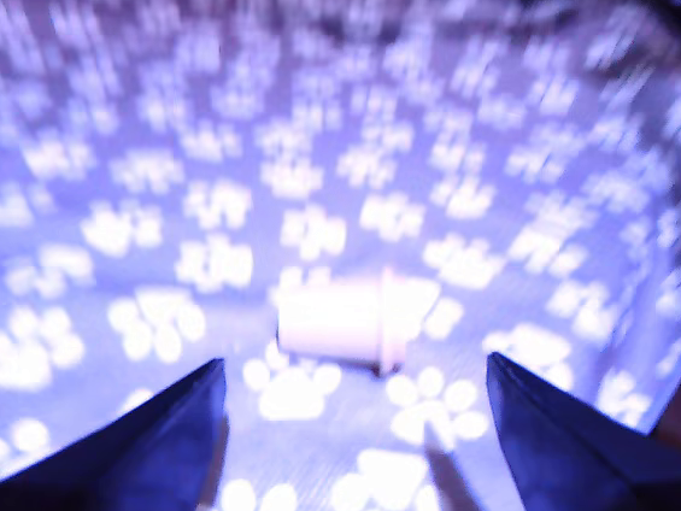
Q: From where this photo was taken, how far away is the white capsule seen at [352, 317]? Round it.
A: About 19cm.
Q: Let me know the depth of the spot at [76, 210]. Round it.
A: About 24cm.
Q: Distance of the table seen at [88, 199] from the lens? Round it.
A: About 25cm.
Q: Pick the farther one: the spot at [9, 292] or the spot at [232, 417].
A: The spot at [9, 292].
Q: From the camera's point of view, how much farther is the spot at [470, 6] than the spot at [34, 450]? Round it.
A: About 24cm.
